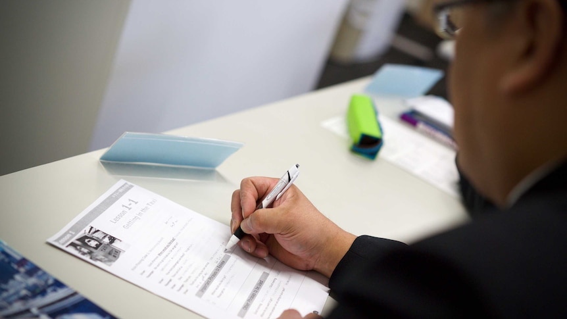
greater camera distance (the spot at x=100, y=187, the spot at x=413, y=175)	The spot at x=413, y=175.
depth order the sheet of paper on desk at x=410, y=152 vs the spot at x=509, y=29 - farther	The sheet of paper on desk at x=410, y=152.
the spot at x=18, y=180 observed depth	0.893 m.
true distance the spot at x=509, y=29 to the sheet of paper on desk at x=410, y=152	0.609 m.
